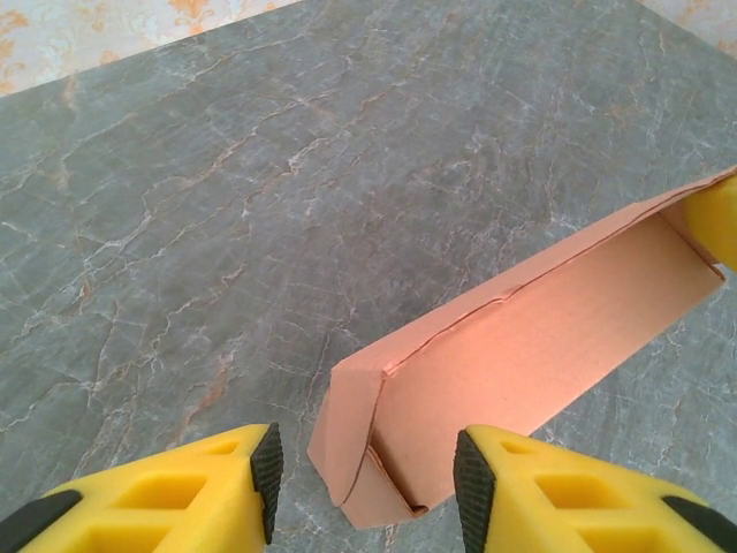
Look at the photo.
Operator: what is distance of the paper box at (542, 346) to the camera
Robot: 13.8 centimeters
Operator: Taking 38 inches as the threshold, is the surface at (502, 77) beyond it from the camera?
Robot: no
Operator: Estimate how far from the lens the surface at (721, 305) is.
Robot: 29.4 centimeters
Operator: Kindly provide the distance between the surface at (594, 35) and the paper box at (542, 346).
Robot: 44.9 centimeters
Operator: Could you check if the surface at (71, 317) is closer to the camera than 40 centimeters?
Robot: yes
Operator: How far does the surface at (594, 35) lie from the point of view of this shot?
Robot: 45.2 centimeters
